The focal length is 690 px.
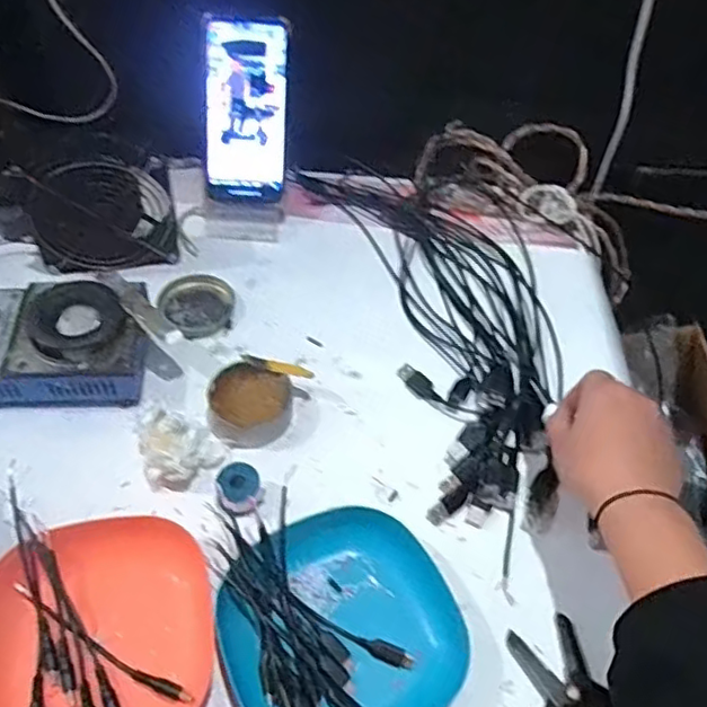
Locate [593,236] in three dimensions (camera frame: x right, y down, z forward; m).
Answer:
(0.240, -0.117, 0.691)

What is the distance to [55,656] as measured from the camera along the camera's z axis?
1.339 ft

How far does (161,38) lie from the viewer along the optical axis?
0.651 meters

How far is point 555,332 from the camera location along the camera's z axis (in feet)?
1.962

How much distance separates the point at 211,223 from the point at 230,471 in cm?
28.7

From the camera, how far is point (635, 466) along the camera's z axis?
0.401 m

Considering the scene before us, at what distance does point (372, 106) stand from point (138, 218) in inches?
10.75

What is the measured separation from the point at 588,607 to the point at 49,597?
345 mm

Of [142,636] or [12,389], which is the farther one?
[12,389]

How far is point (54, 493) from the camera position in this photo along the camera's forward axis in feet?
1.603

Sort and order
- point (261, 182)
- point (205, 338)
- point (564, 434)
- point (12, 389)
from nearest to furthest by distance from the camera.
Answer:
point (564, 434)
point (12, 389)
point (205, 338)
point (261, 182)

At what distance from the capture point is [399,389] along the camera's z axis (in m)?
0.567

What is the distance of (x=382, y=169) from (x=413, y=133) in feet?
0.163

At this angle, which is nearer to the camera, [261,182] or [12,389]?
[12,389]

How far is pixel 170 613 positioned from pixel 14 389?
211 mm

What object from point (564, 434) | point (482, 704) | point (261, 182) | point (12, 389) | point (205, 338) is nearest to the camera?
point (482, 704)

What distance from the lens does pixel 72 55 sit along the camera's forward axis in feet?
2.098

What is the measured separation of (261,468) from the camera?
20.31 inches

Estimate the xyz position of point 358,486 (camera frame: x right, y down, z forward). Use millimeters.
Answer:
(3, 99, 512)

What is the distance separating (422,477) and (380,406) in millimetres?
72

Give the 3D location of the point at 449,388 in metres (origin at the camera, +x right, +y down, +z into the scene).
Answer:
(0.078, 0.028, 0.564)

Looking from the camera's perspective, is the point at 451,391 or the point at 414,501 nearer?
the point at 414,501

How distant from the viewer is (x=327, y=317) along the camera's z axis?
0.611m
